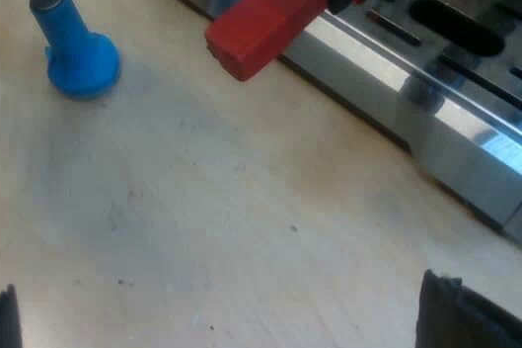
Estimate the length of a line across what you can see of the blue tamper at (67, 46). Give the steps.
Physical size ≈ 7.5 cm
Edge pixels: (28, 2), (107, 91)
Apparent size = √((107 - 28)² + (91 - 2)²) = 119 px
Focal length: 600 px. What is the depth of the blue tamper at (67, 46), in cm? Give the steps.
Depth = focal length · physical size / apparent size = 600 · 7.5 / 119 = 37.8 cm
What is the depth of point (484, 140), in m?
0.301
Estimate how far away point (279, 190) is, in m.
0.366
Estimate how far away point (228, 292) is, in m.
0.343
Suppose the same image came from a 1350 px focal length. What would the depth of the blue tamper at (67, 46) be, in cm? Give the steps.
Depth = focal length · physical size / apparent size = 1350 · 7.5 / 119 = 85.1 cm
